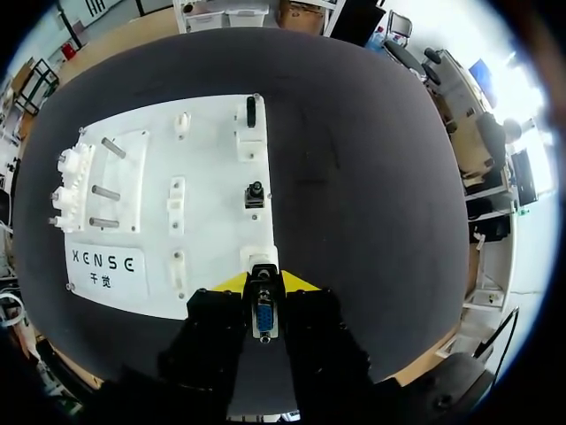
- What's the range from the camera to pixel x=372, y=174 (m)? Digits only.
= 0.215
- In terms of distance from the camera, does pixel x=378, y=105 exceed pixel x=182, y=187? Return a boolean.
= true
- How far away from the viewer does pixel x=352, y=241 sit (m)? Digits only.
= 0.197
